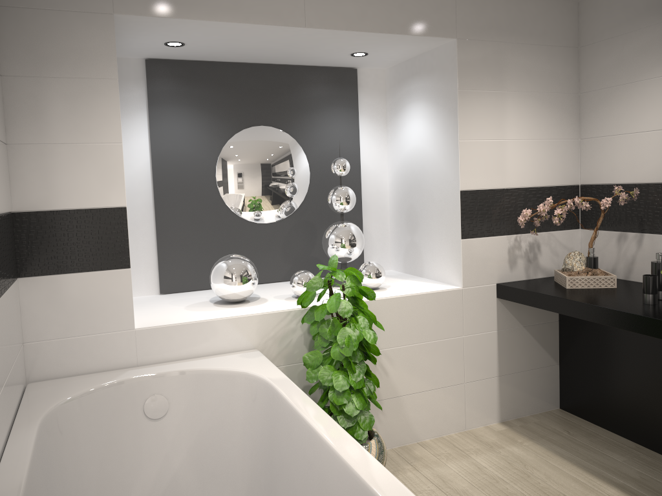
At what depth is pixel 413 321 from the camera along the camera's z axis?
3168 mm

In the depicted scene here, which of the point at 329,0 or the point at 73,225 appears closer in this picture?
the point at 73,225

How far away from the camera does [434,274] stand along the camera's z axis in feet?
11.6

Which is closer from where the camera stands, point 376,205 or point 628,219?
point 628,219

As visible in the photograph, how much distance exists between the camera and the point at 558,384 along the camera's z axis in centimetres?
360

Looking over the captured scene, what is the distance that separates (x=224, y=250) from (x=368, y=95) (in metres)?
1.43

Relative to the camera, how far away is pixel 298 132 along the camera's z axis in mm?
3713

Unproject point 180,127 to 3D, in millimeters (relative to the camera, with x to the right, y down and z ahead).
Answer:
(-899, -609, 3428)

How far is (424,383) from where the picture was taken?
322 centimetres

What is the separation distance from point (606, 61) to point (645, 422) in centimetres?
203

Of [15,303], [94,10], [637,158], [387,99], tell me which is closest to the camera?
[15,303]

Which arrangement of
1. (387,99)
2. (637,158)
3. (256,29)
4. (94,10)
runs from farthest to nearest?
(387,99), (637,158), (256,29), (94,10)

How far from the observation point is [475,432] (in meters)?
3.33

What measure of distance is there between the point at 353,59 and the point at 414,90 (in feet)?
1.41

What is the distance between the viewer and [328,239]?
3.45 m

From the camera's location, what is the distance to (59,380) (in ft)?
8.07

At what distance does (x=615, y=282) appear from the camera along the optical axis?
310 centimetres

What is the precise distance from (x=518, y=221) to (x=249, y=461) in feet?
6.44

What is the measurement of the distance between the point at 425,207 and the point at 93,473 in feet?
7.56

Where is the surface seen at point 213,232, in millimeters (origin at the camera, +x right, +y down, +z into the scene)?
(-724, 18, 3538)

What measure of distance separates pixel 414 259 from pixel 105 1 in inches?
91.1

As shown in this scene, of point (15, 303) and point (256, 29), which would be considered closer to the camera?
point (15, 303)

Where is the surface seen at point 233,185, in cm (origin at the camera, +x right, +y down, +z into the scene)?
(-60, -27, 354)
